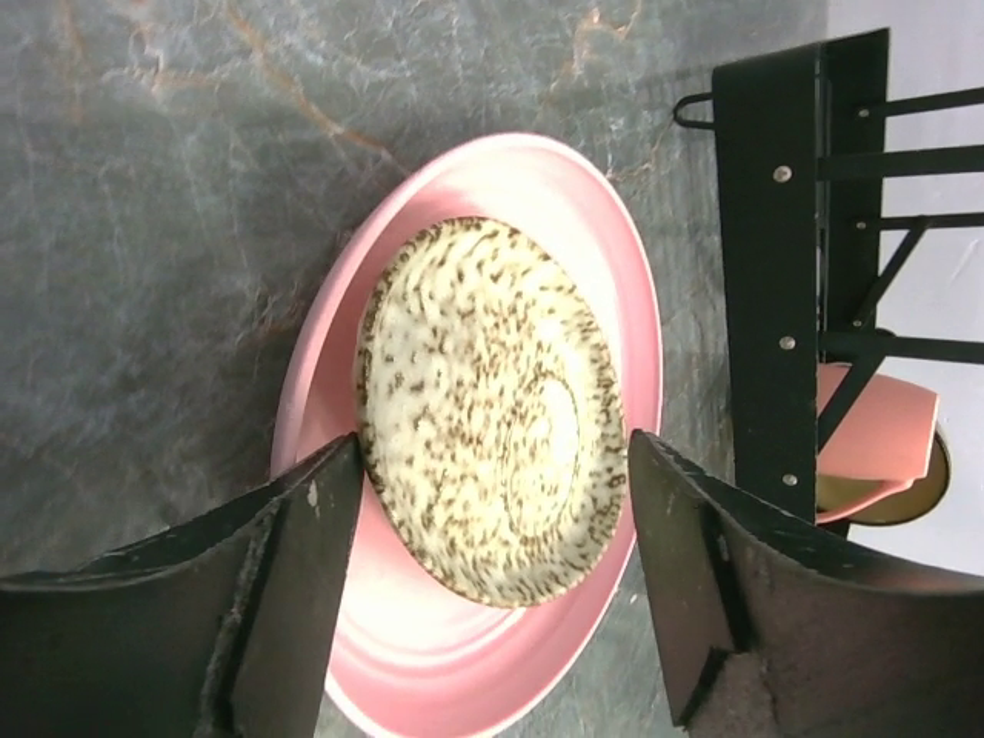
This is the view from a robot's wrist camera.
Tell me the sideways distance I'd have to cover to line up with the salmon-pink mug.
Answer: Right 25.3 cm
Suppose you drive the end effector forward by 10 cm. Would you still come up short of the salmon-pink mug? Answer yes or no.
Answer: Yes
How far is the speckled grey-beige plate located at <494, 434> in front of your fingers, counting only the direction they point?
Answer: 2.9 cm
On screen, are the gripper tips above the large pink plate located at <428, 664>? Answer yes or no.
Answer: Yes
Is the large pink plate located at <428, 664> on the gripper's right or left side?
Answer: Left
